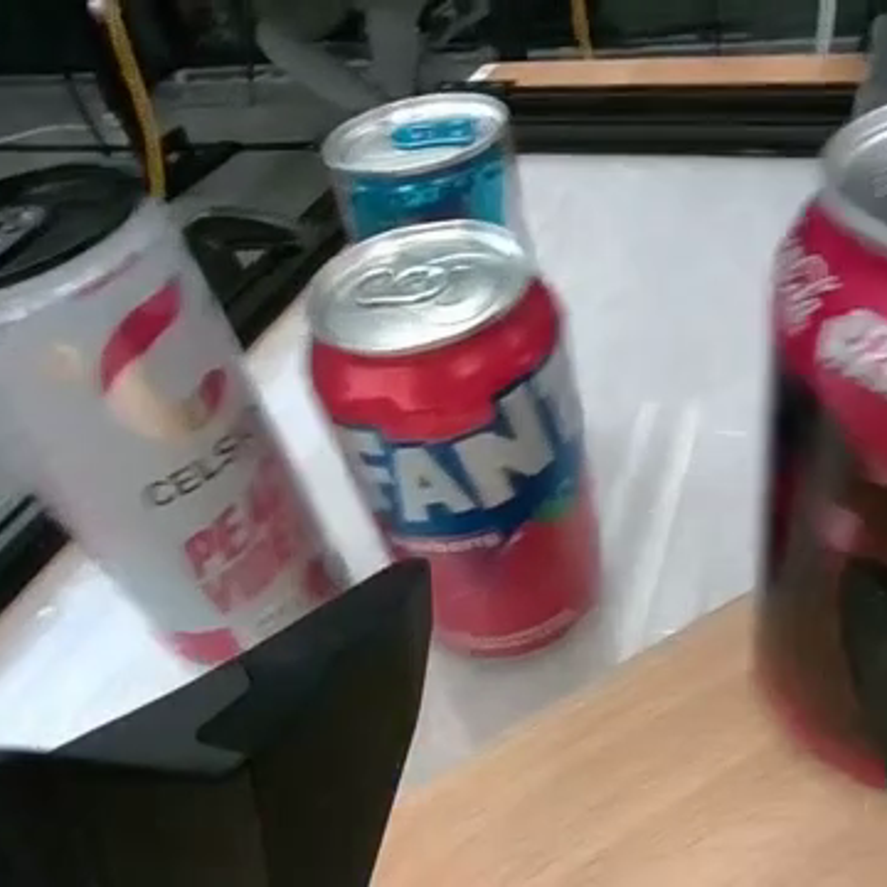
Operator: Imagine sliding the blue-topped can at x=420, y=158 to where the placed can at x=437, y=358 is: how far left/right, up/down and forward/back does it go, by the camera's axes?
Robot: Right: 0.4 in, then down: 2.3 in, then back: 1.6 in.
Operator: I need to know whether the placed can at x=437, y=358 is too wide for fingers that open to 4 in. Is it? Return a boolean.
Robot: False
